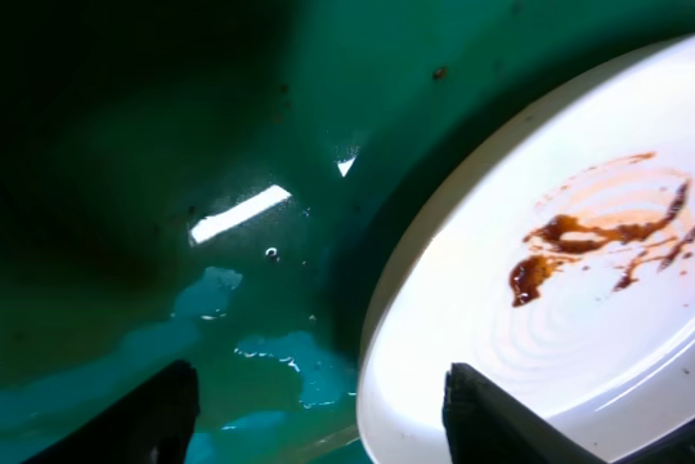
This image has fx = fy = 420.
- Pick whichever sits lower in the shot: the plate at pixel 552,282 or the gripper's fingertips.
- The gripper's fingertips
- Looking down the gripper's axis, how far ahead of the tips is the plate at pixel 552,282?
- About 5.0 centimetres
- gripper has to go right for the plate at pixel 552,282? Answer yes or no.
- Yes
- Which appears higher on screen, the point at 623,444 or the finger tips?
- The finger tips
